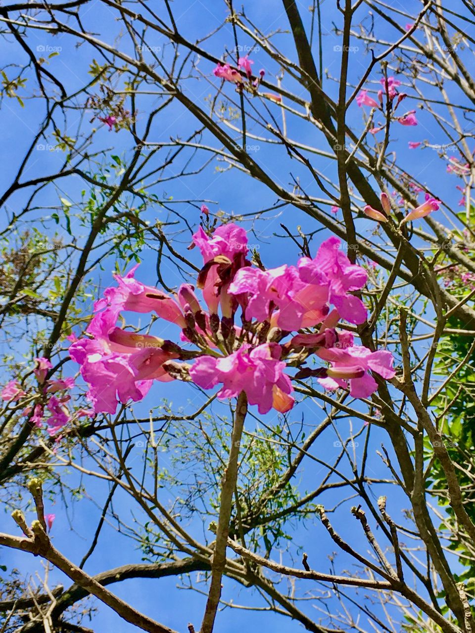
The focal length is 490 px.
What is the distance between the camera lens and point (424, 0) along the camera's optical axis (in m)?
2.44

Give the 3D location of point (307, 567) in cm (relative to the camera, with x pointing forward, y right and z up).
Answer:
(121, 17, -62)

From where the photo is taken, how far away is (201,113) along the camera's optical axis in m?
2.85

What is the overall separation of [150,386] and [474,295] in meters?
1.13

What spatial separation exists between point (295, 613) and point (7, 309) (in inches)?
113

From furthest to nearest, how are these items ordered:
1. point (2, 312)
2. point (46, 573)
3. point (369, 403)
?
point (2, 312) > point (46, 573) > point (369, 403)

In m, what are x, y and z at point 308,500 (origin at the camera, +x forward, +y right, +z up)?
(3.50, 0.50, -1.31)

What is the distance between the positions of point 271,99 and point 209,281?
288 cm

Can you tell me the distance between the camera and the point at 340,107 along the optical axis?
1968 mm

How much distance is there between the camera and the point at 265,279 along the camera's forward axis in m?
0.90

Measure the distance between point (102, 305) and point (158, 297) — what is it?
0.14 metres

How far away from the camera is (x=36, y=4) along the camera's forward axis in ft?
11.7

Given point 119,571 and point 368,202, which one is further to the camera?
point 119,571

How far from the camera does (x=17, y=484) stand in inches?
173

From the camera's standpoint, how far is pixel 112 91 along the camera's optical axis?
11.9 feet

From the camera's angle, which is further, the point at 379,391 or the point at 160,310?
the point at 379,391

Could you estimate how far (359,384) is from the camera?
1.04 metres

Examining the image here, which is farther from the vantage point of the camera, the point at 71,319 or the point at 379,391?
the point at 71,319

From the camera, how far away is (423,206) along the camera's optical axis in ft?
6.57

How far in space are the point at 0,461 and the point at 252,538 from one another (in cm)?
191

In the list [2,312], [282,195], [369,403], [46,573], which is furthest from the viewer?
[2,312]

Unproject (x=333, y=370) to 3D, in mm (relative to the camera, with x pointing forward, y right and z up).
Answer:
(1020, 199, -111)

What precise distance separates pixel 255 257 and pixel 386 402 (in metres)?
0.83
